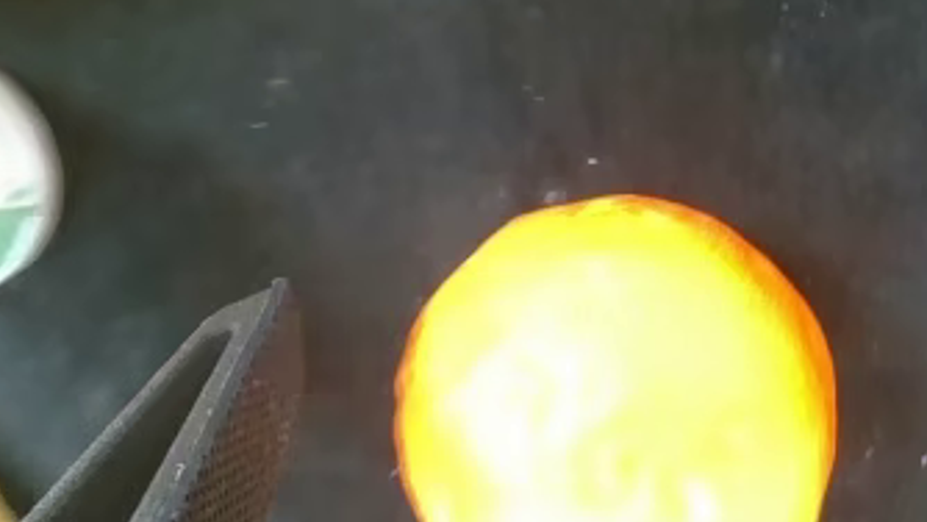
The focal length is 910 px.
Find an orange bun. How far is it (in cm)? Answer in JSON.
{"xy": [617, 426], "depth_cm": 11.9}
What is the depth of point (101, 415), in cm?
20.0
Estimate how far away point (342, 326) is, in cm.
18.9
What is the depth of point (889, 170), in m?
0.17
